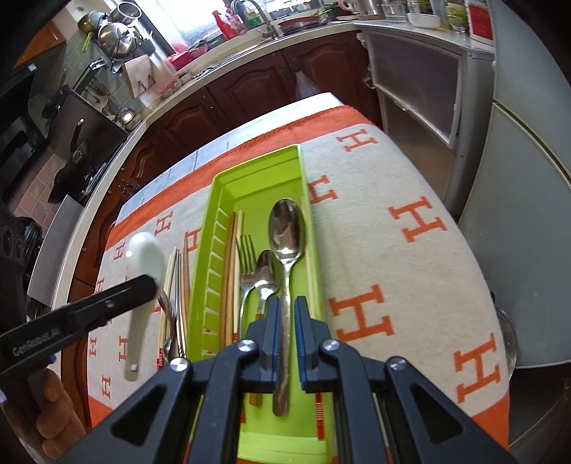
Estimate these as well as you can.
Not the pixel distance, the real one: how far is the spot at pixel (175, 76) from the spot at pixel (235, 135)? Give it in centimetres. Reply in plain English. -> Close to 110.4 centimeters.
Compare the spot at pixel (173, 257) with the spot at pixel (235, 135): which one is closer to the camera? Reply in plain English. -> The spot at pixel (173, 257) is nearer the lens.
Which is the closer of the two, the spot at pixel (175, 76) or the spot at pixel (415, 168)? Reply in plain English. -> The spot at pixel (415, 168) is nearer.
Checking: how far is the spot at pixel (173, 257) from the spot at pixel (367, 241)? Give it in centimetres. Reply in plain English. -> About 26.3 centimeters, straight-line.
Range to the spot at pixel (367, 241)? Give it in centimetres. Reply in plain English. -> I'd say 19.5 centimeters.
What distance separates the spot at pixel (415, 297) from the camera? Give it in centimetres. Reply in plain English. -> Roughly 15.4 centimeters from the viewpoint.
